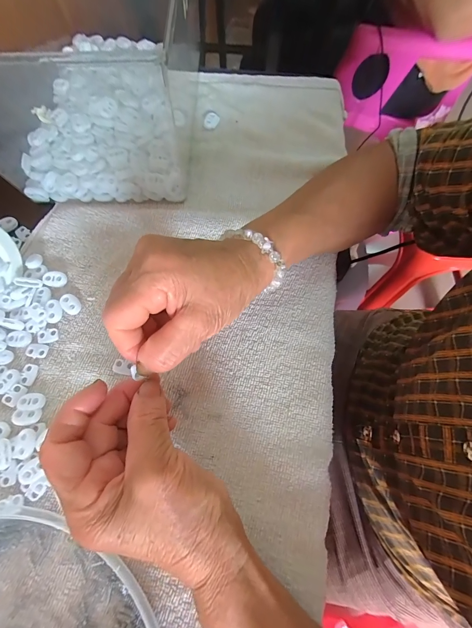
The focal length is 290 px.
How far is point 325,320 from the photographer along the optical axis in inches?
10.49

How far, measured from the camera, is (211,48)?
26.26 inches

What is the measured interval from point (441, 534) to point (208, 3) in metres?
0.887

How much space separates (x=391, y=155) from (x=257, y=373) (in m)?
0.226

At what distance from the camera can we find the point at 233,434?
0.772ft

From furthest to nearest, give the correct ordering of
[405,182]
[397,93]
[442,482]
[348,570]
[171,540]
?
[397,93], [348,570], [405,182], [442,482], [171,540]

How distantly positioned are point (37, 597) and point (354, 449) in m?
0.317

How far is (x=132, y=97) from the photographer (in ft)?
1.048

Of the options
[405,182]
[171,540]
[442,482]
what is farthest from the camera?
[405,182]

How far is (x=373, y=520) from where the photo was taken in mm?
346

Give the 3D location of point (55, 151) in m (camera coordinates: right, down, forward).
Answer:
(-0.194, -0.175, 0.312)

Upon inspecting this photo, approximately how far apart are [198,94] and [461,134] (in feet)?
0.988

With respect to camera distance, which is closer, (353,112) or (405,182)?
(405,182)

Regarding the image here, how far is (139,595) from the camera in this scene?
6.97 inches

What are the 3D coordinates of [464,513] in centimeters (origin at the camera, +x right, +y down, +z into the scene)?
(14.7, 12.8, 18.6)

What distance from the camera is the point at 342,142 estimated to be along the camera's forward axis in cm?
33.5

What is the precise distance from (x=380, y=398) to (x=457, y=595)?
0.562 feet

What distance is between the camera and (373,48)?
0.635m

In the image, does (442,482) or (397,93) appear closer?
(442,482)

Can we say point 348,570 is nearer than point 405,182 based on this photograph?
No

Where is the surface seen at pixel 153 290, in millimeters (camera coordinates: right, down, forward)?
(-46, -13, 160)

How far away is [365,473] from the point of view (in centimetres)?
33.2

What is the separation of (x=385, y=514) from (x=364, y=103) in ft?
3.142
